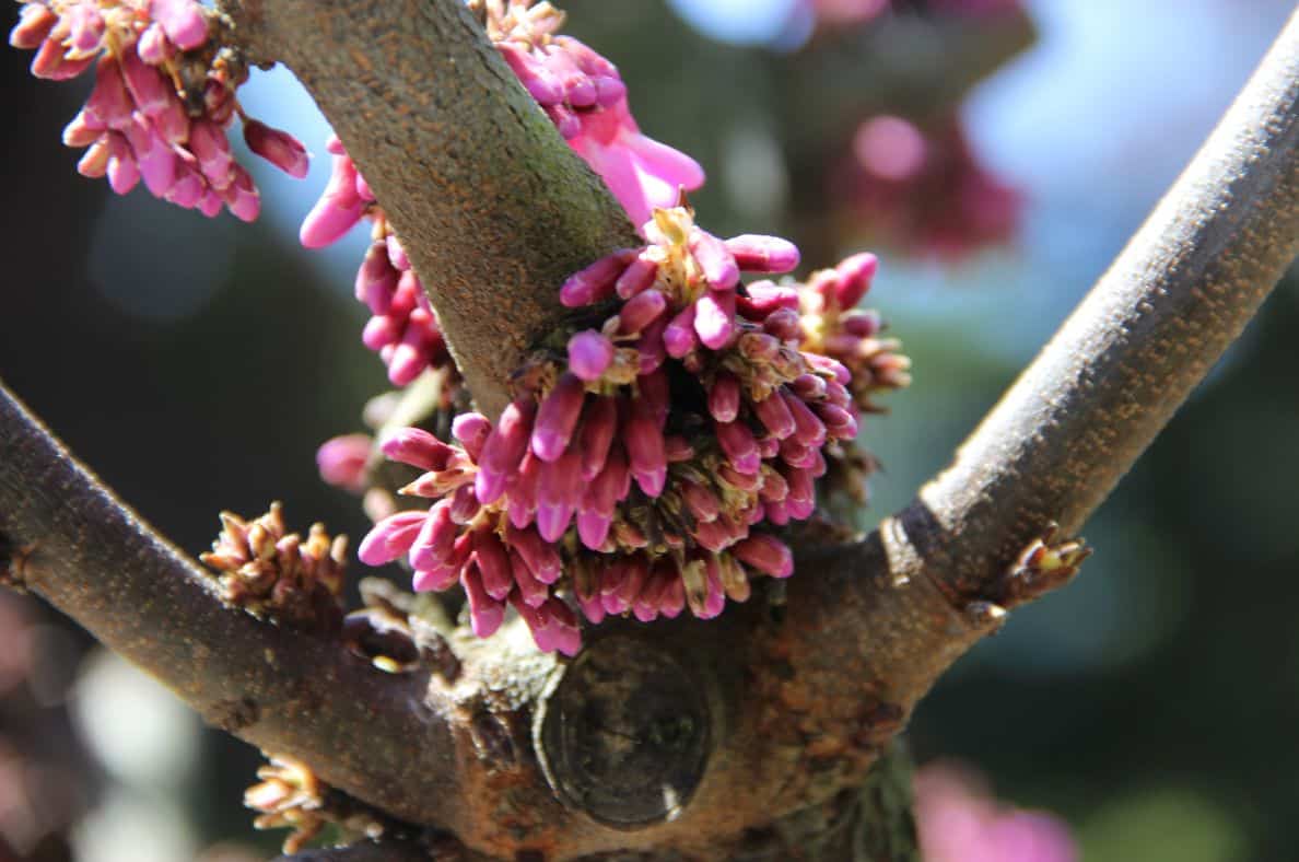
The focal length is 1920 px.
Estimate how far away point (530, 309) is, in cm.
20.4
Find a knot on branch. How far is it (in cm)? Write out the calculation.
Location: (627, 732)
Edges: (621, 828), (631, 636)
Size in the image = sqrt((631 - 621)**2 + (828 - 636)**2) = 192 px
Real size ~ 2.3 cm
Depth = focal length * real size / size in the image = 1920 * 2.3 / 192 = 23.0 cm
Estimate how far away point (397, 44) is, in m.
0.189
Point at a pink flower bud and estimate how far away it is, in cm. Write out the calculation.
Location: (504, 449)
Edges: (482, 502), (526, 398)
Size in the image = sqrt((526 - 482)**2 + (502 - 398)**2) = 113 px
Real size ~ 1.1 cm
Depth = focal length * real size / size in the image = 1920 * 1.1 / 113 = 18.7 cm
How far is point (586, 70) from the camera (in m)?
0.216
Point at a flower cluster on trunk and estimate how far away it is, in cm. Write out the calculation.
Location: (644, 440)
Edges: (419, 587), (875, 268)
Size in the image = sqrt((875 - 419)**2 + (587 - 268)**2) = 557 px
Real size ~ 5.8 cm
Depth = focal length * real size / size in the image = 1920 * 5.8 / 557 = 20.0 cm
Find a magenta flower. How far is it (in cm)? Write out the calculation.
Location: (634, 163)
Edges: (582, 123), (678, 197)
Size in the image = sqrt((678 - 582)**2 + (197 - 123)**2) = 121 px
Real size ~ 1.4 cm
Depth = focal length * real size / size in the image = 1920 * 1.4 / 121 = 22.2 cm
